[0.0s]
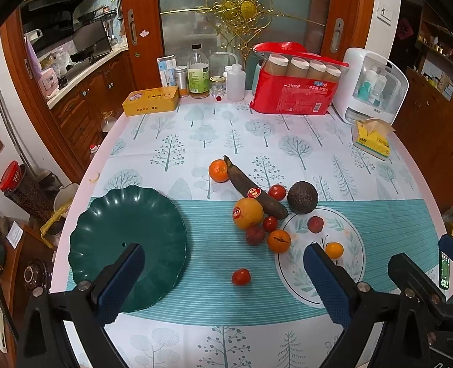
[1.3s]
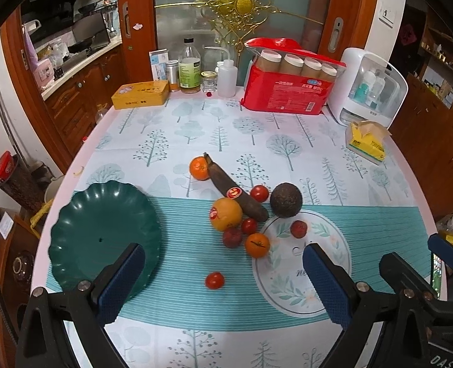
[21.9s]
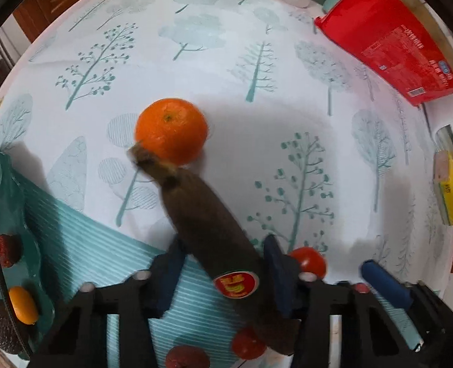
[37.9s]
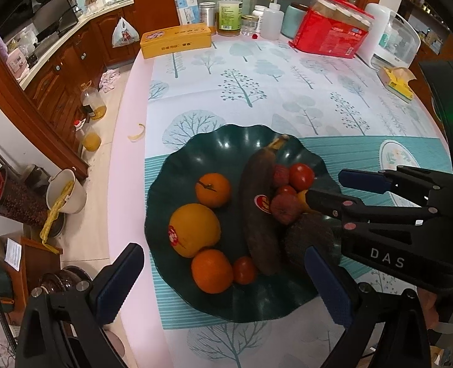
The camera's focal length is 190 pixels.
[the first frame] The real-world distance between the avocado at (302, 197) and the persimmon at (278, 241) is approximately 90 mm.
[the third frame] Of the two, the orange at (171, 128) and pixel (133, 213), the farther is pixel (133, 213).
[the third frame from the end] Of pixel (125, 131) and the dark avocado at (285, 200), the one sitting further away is pixel (125, 131).
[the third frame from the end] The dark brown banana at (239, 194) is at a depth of 332 mm.
